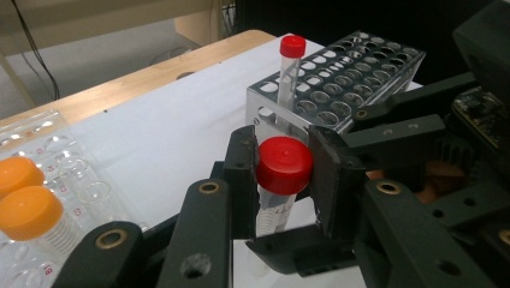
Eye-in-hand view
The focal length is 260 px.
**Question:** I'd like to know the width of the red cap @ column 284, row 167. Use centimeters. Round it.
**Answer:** 2 centimeters

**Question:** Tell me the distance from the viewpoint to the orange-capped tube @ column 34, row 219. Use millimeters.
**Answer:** 106 millimeters

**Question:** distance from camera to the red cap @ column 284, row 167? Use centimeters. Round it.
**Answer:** 9 centimeters

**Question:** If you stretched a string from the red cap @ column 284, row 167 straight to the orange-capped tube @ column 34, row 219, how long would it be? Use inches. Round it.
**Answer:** 4 inches

